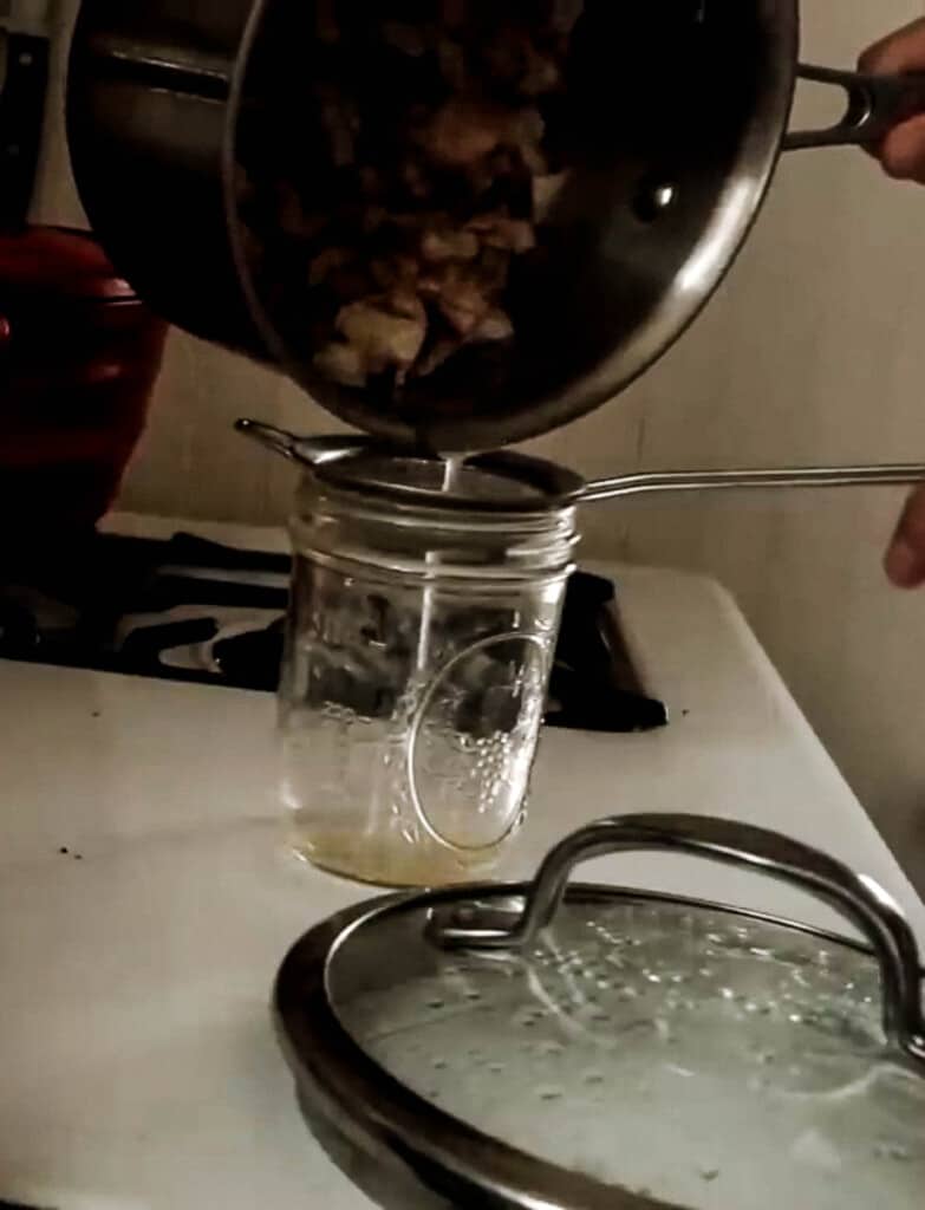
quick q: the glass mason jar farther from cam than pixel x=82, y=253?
No

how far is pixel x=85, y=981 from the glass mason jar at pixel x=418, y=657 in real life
16.4 centimetres

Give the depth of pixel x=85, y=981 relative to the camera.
67.0 centimetres

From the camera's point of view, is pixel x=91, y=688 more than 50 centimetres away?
Yes

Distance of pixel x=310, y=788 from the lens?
79.1 centimetres

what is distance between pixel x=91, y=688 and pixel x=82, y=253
16.4 centimetres

